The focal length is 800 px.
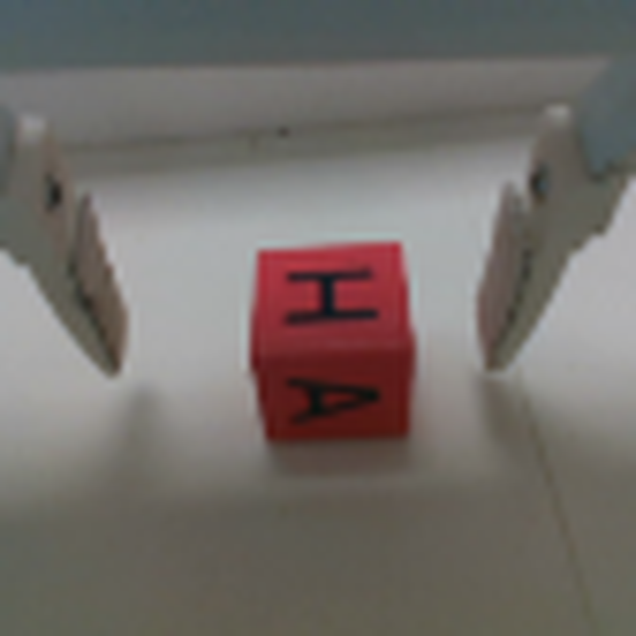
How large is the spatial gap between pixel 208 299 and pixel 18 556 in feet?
0.268

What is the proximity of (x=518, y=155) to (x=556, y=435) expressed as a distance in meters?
0.104

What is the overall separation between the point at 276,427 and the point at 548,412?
0.218 feet

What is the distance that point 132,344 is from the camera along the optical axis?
0.702ft

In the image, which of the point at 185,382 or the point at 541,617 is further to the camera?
the point at 185,382

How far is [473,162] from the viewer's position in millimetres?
255

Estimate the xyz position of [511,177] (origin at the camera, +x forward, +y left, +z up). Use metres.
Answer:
(0.249, -0.058, 0.044)

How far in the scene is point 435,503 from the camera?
0.591ft

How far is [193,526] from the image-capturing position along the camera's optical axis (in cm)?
17.9

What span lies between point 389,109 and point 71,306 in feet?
0.459

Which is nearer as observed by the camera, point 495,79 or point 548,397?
point 548,397

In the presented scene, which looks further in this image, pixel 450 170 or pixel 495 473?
pixel 450 170

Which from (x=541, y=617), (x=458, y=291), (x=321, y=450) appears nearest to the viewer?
(x=541, y=617)

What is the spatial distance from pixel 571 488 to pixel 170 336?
109 mm

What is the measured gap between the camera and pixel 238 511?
0.181 m

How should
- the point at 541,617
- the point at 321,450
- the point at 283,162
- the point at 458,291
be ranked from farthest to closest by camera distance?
the point at 283,162, the point at 458,291, the point at 321,450, the point at 541,617

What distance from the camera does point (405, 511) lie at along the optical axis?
179 millimetres

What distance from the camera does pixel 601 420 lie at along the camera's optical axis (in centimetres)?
19.2

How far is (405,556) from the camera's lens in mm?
173

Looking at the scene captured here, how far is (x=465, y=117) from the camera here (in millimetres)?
269

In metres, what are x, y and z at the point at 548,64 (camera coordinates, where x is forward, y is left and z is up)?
(0.260, -0.072, 0.083)

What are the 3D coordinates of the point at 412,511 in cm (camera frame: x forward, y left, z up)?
(17.9, -2.0, -4.3)

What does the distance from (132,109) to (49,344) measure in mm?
89
